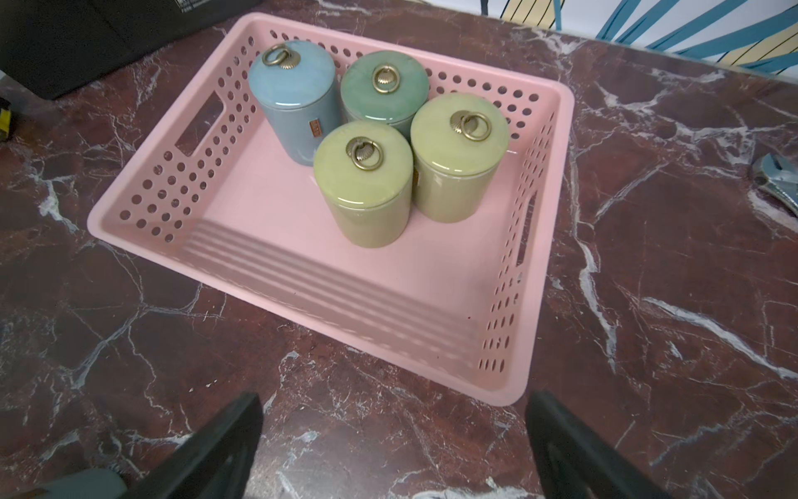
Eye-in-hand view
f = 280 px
Q: Is it true that the part of the basket at (209, 205) is anywhere but the left half of the image?
A: No.
Q: Is it true that the part of the basket at (209, 205) is anywhere but the left half of the image?
A: No.
